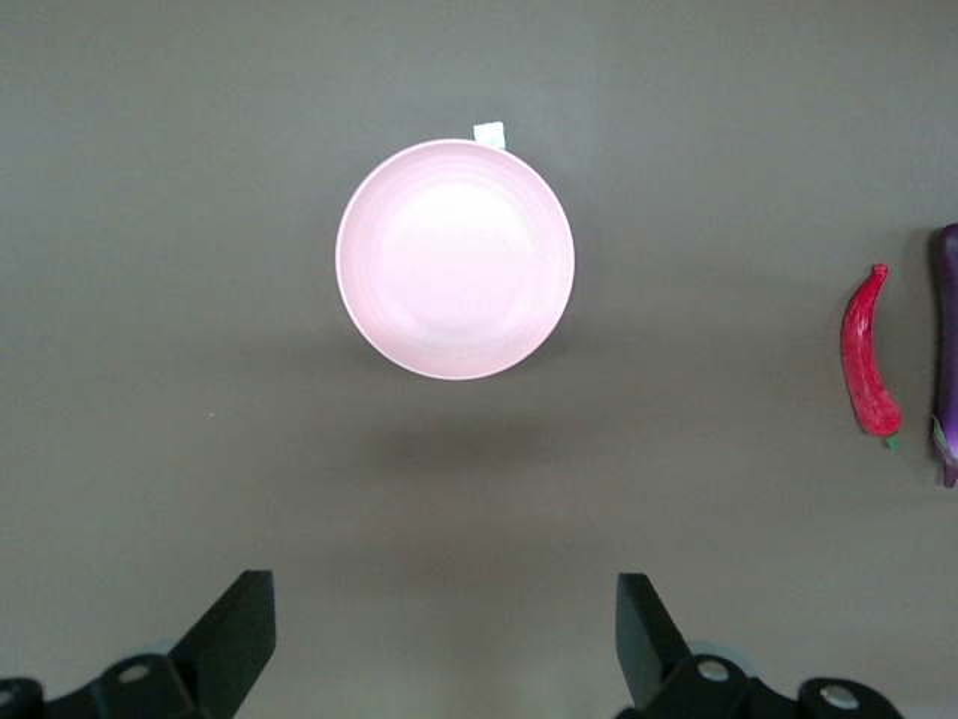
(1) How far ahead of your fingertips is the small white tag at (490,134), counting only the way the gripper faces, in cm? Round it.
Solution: Still 34 centimetres.
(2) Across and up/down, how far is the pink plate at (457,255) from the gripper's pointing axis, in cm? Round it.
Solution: Move the gripper 1 centimetre to the left and 13 centimetres up.
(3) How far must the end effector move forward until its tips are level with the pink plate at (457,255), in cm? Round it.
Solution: The pink plate at (457,255) is 35 centimetres ahead.
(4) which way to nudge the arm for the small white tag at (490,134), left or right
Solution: That's right.
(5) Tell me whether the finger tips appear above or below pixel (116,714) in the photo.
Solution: In the photo, the finger tips are above pixel (116,714).
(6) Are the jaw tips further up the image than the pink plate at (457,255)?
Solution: No.
